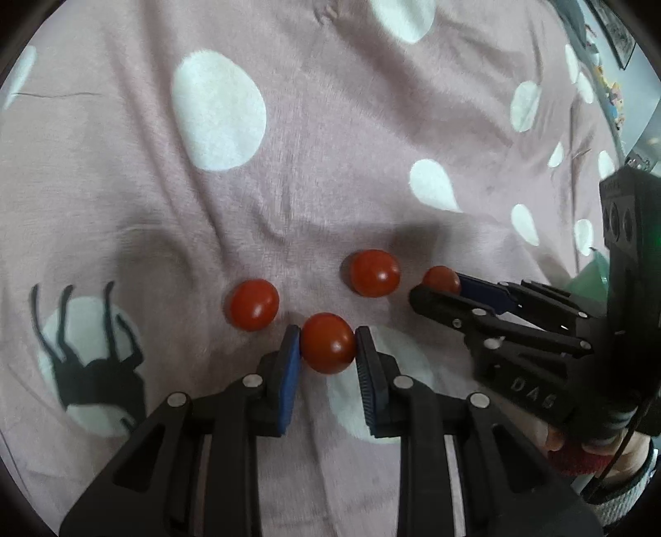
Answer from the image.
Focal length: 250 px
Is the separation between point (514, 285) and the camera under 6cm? No.
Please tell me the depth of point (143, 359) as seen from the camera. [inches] Estimated at 3.6in.
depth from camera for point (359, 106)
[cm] It's 16.5cm away.
